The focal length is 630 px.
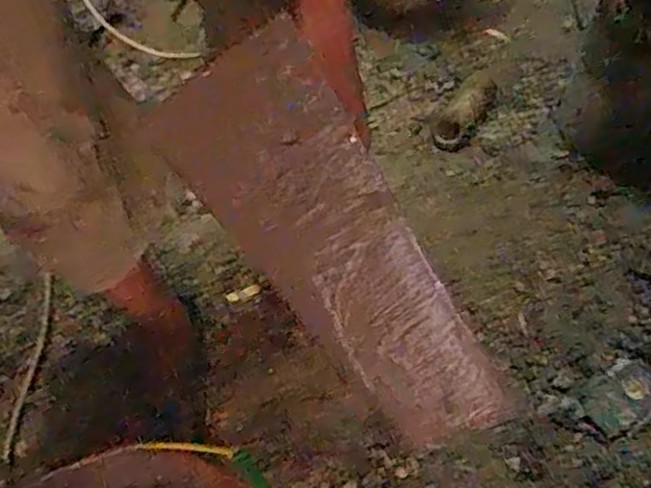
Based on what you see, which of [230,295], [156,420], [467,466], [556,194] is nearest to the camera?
[467,466]

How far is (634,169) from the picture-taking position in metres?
1.054

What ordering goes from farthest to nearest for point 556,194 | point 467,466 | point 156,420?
point 556,194, point 156,420, point 467,466

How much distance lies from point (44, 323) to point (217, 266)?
10.55 inches

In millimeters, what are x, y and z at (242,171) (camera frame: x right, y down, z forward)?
(-132, -113, 1020)

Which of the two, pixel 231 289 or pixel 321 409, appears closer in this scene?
pixel 321 409

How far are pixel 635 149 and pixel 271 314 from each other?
647 mm

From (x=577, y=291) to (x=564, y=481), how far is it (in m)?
0.315

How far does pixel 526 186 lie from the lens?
1.107 meters

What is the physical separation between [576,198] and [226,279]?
0.600 metres

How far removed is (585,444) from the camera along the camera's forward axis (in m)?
0.829

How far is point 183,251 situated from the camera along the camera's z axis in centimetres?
101.8

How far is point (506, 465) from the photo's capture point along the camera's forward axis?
0.807 m

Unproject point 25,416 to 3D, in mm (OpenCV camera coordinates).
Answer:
(-414, 239, 869)

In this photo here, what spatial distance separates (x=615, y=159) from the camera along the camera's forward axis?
106.0cm

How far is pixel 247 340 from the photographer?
94.2 cm

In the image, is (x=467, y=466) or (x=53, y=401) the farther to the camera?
(x=53, y=401)

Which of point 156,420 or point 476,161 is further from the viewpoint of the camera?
point 476,161

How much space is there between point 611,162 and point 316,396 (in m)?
0.649

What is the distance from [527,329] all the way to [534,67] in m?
0.525

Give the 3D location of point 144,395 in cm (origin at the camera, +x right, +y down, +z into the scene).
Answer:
(-26.0, 21.9, 90.7)

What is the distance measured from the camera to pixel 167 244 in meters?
1.022

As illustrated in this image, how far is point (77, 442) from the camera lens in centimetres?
86.2
